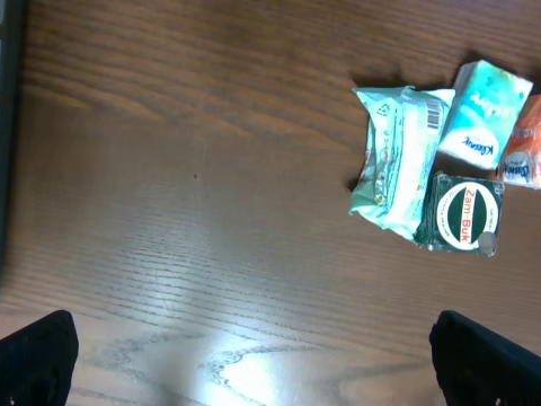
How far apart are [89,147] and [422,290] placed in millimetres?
322

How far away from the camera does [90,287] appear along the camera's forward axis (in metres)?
0.314

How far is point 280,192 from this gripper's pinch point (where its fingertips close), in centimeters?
22.9

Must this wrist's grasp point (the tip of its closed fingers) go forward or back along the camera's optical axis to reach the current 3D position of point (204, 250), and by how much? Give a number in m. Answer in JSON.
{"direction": "forward", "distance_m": 0.225}

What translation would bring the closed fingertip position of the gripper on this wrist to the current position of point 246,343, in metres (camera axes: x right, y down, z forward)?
(-0.017, 0.096, 0.241)

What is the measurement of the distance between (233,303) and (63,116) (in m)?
0.216

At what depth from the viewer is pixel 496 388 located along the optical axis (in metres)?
0.070

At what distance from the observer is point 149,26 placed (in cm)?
29.0

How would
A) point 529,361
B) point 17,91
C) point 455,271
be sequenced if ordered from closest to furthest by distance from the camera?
point 529,361, point 17,91, point 455,271

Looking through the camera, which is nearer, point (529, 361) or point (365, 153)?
point (529, 361)

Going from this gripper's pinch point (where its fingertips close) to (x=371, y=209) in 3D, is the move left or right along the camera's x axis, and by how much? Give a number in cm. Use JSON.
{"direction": "right", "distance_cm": 8.6}

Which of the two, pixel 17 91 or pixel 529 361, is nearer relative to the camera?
pixel 529 361

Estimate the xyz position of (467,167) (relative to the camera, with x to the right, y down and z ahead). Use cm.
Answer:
(17.4, -3.1, 33.2)

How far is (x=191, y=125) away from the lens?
0.304 m

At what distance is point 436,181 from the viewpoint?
30.6 cm

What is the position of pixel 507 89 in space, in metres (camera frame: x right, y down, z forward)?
(0.187, -0.089, 0.296)

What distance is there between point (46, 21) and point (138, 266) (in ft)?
0.698

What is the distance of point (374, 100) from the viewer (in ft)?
0.937

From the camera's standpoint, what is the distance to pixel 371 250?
13.22 inches

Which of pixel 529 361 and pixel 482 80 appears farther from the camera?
pixel 482 80

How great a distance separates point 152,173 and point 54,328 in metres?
0.231

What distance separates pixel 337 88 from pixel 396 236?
14.1cm

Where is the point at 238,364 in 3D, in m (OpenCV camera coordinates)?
(-0.030, 0.151, 0.338)

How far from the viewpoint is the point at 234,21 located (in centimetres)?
29.6

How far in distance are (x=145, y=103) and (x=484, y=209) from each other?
294mm

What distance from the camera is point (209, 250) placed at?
0.320m

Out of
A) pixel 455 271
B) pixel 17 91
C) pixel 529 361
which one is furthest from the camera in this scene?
pixel 455 271
